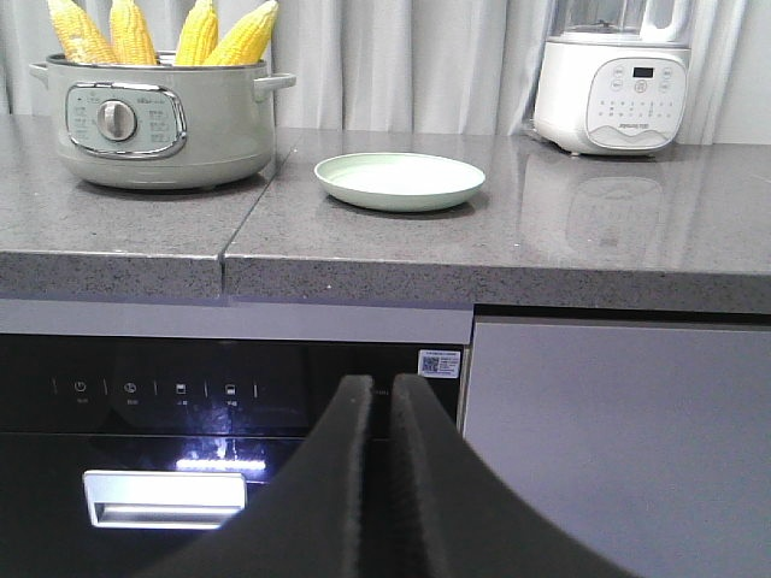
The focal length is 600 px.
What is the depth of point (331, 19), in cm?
102.2
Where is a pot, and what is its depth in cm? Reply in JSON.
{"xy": [135, 127], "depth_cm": 60.0}
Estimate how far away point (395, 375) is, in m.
0.576
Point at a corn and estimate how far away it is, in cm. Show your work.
Position in the image: (84, 45)
Edges: (63, 45), (93, 23)
Span in pixels = sqrt((93 - 63)^2 + (45 - 23)^2) = 37 px
True span ≈ 4.1 cm
Depth = focal length * true span / span in pixels = 600 * 4.1 / 37 = 66.5 cm
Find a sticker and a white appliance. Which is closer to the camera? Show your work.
Sticker: pixel (435, 364), depth ≈ 57.0 cm
White appliance: pixel (614, 69), depth ≈ 86.7 cm
Comparison: 57.0 < 86.7
Closer: sticker
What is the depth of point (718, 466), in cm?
61.6
